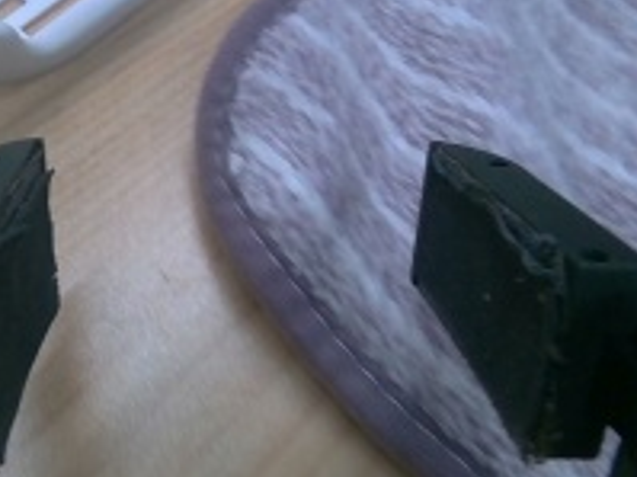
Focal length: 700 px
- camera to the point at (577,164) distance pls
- About 15.4cm.
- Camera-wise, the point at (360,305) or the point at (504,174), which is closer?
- The point at (504,174).
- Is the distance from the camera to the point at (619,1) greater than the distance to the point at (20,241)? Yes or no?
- Yes.
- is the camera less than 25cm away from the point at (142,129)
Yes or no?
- Yes.
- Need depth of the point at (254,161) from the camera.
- About 14.0cm.
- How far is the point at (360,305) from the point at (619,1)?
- About 10.5cm.
